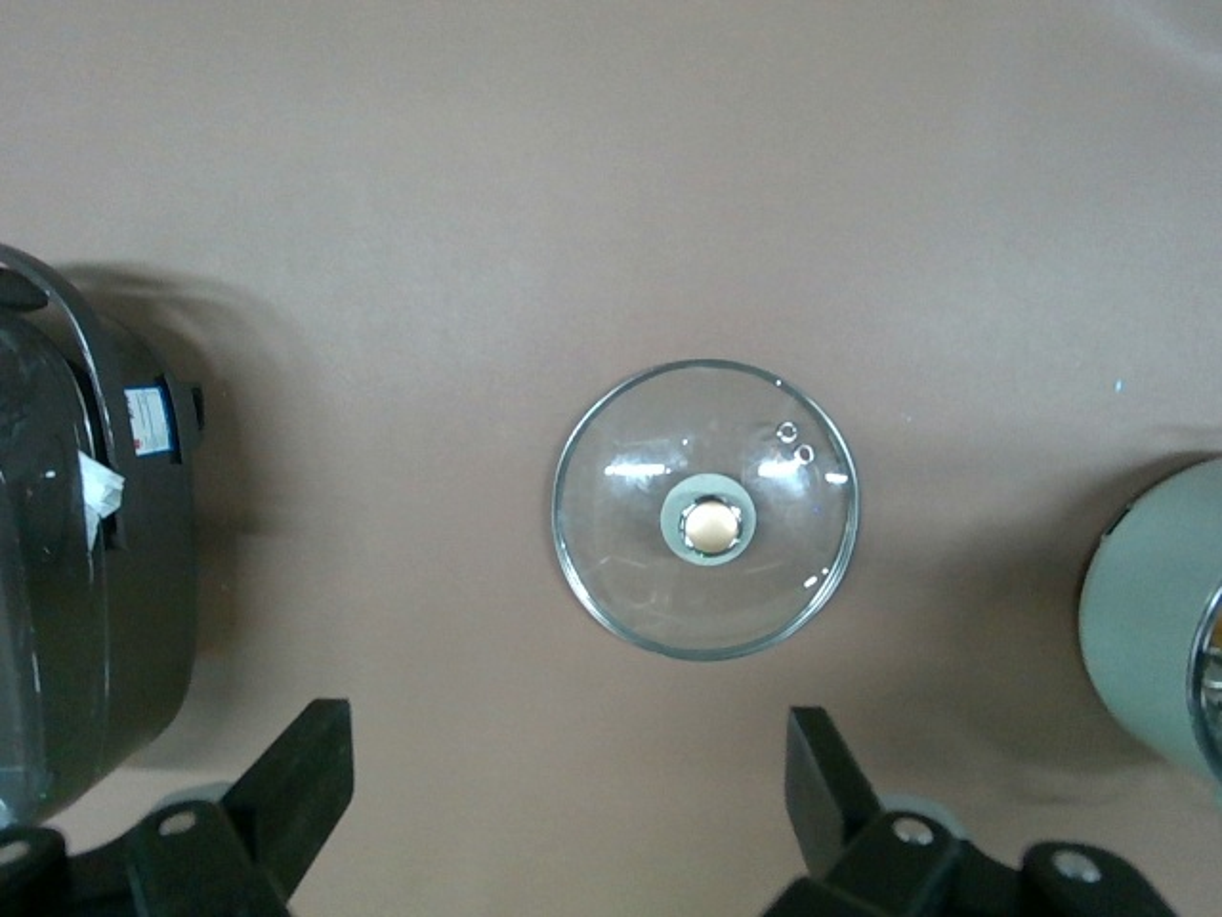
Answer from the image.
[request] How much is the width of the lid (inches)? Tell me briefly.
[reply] The true width of the lid is 9.5 in.
